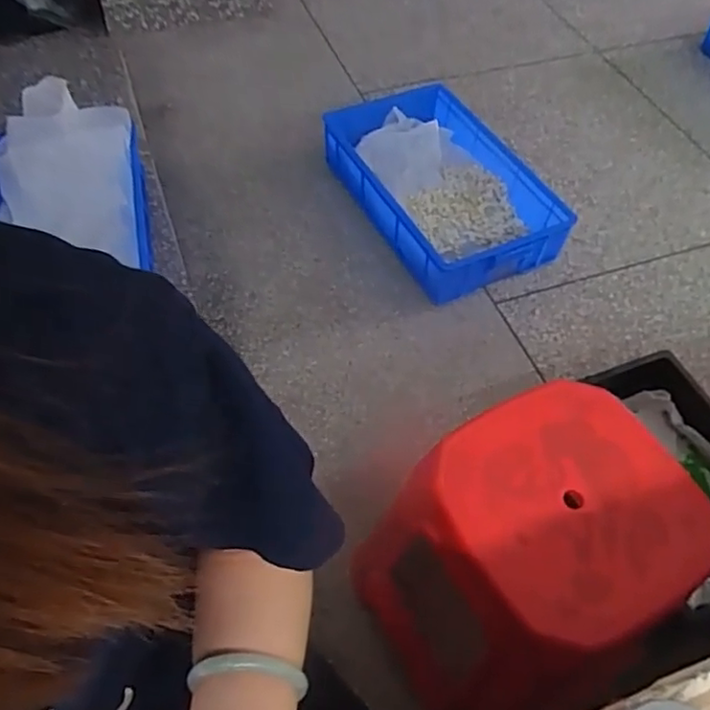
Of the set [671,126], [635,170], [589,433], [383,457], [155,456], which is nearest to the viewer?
[155,456]

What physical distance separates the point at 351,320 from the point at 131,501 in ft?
4.482

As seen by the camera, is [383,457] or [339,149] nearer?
[383,457]

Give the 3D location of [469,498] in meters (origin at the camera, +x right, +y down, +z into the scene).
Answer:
(0.140, 0.175, 0.766)

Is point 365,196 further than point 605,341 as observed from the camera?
Yes

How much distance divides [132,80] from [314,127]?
0.676 m

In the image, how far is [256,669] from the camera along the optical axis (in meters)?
0.333

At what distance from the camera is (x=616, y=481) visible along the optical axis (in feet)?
2.601

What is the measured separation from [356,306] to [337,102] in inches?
39.82

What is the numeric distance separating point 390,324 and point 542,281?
44.4 cm

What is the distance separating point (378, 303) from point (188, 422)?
55.72 inches

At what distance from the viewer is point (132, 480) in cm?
19.1

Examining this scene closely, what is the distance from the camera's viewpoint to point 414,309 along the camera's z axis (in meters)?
1.596

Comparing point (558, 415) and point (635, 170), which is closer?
point (558, 415)

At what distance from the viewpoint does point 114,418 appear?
0.179m

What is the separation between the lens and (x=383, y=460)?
4.312 feet

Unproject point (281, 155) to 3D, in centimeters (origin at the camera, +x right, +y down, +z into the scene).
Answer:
(-23.6, -63.9, 202.0)

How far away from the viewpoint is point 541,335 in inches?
61.23

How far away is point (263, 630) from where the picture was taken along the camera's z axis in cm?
35.3

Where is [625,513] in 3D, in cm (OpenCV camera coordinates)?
(33.2, 19.4, 76.9)

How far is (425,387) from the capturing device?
144.8 cm

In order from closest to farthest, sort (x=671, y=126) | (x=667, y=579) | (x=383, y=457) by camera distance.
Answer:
(x=667, y=579) < (x=383, y=457) < (x=671, y=126)

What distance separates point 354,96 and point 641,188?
1.011m
